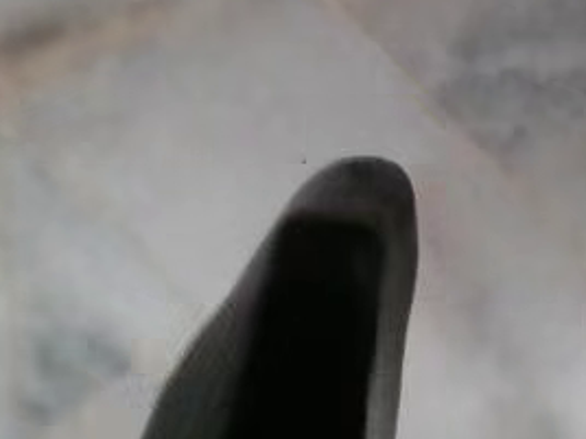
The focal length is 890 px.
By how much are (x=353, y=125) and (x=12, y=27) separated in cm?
27.0

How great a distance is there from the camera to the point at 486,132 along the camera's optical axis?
633mm

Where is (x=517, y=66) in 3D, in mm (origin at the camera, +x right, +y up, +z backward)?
(160, 109, -618)

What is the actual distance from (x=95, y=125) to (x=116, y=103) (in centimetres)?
2.5

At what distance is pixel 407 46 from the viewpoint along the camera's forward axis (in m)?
0.635

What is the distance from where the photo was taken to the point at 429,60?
63.3cm

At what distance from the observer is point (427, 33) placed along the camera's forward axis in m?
0.629

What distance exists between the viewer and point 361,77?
648 mm

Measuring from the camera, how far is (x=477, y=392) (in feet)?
2.217

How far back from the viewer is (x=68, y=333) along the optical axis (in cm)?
75.2

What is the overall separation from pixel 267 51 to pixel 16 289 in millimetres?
278

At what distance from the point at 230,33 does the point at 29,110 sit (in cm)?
16.9

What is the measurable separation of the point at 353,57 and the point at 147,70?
156 millimetres

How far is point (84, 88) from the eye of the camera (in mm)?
703

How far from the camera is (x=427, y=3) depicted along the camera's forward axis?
2.051 ft

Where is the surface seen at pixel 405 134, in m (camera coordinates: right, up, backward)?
(0.082, 0.062, -0.648)

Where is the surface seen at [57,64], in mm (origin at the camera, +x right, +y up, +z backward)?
(-175, 118, -704)
